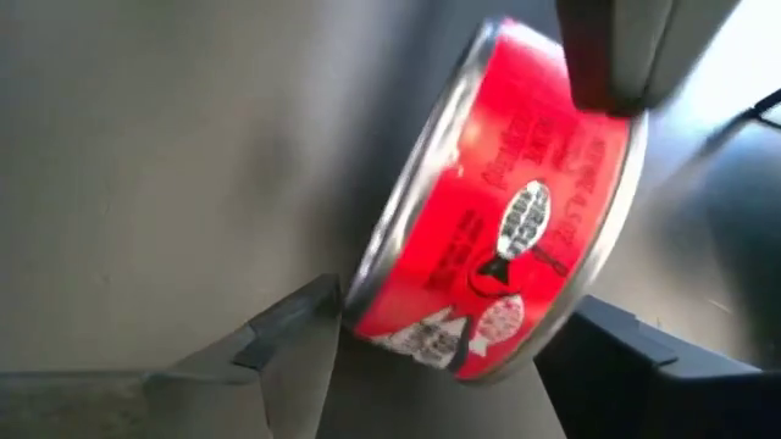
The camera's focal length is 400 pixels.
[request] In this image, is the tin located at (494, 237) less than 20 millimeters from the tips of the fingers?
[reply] nope
